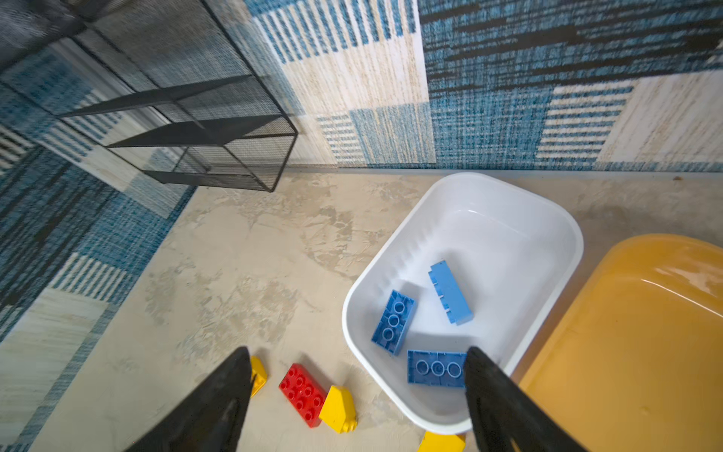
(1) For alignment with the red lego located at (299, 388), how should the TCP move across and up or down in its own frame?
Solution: The sideways and vertical offset from the gripper's axis to the red lego located at (299, 388) is 6.8cm to the left and 22.1cm down.
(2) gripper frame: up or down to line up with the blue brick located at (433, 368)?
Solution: For pointing at the blue brick located at (433, 368), the required vertical shift in the gripper frame is down.
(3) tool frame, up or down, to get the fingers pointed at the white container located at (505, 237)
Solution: In gripper coordinates, pointing straight at the white container located at (505, 237) requires the gripper to move down.
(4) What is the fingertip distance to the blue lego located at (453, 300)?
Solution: The fingertips are 21.7cm from the blue lego located at (453, 300).
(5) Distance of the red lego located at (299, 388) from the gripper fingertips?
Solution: I estimate 26.6cm.
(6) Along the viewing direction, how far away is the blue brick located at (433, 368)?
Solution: Roughly 26.7cm from the viewpoint.
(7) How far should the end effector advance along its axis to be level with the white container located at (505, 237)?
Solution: The white container located at (505, 237) is 21.6cm ahead.
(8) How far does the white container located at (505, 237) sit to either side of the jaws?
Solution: About 19.1cm to the right, I think.
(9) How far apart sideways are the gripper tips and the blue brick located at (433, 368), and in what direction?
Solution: 8.2cm to the right, roughly.
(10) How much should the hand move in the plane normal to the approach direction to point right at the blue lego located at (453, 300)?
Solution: Aligning the claw with the blue lego located at (453, 300) in the gripper's frame takes 10.8cm to the right and 11.0cm down.
